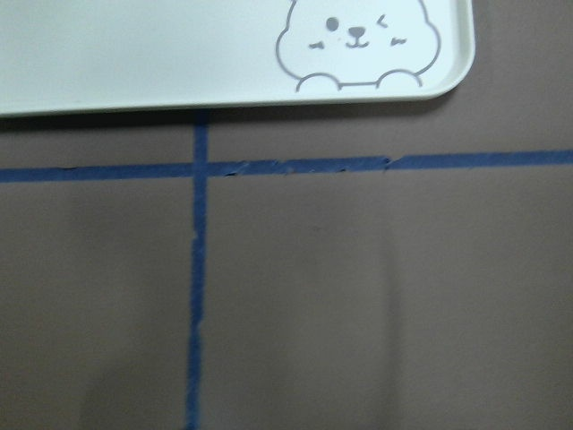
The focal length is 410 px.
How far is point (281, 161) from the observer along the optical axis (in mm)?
282

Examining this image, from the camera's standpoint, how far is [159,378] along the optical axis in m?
0.270

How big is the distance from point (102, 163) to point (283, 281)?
0.492ft

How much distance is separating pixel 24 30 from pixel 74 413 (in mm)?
273

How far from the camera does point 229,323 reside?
272 mm

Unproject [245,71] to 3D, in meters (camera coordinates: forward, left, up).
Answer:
(0.289, 0.029, 0.100)

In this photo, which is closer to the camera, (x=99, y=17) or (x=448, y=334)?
(x=448, y=334)

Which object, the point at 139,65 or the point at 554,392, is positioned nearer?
the point at 554,392

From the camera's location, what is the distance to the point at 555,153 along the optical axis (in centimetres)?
27.4

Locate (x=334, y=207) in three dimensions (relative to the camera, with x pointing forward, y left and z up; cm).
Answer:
(27.7, -3.1, 0.4)

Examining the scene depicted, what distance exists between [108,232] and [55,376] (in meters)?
0.101

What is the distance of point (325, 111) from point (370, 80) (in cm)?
3.7

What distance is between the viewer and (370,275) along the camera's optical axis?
271 millimetres

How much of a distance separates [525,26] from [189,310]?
0.301 metres

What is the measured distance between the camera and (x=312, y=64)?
28.8 cm

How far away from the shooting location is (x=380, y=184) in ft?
0.910

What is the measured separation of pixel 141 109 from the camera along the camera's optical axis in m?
0.286

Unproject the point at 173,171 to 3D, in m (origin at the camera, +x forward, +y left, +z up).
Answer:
(0.285, 0.079, 0.029)

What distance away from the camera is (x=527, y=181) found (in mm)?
273

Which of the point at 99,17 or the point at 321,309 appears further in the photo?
the point at 99,17

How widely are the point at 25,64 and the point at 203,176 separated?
157 mm
